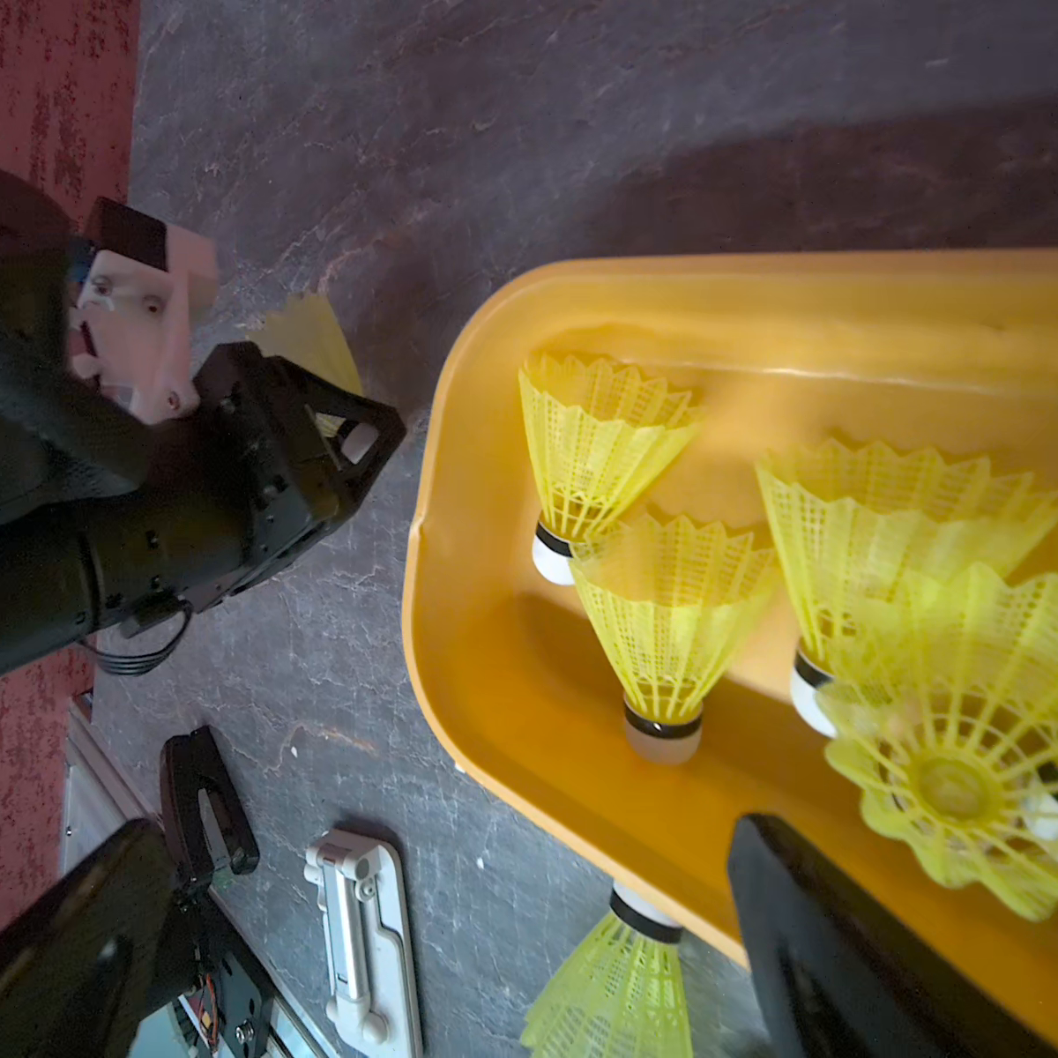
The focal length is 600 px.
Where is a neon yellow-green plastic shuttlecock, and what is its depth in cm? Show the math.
Position in the image: (982, 721)
Edge pixels: (953, 578), (1046, 916)
Size in the image = √((1046 − 953)² + (916 − 578)²) = 351 px
Real size ≈ 8.3 cm
Distance from the camera = focal length × real size / size in the image = 600 × 8.3 / 351 = 14.2 cm
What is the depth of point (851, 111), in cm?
18.8
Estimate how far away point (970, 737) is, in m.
0.151
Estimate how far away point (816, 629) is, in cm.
16.8
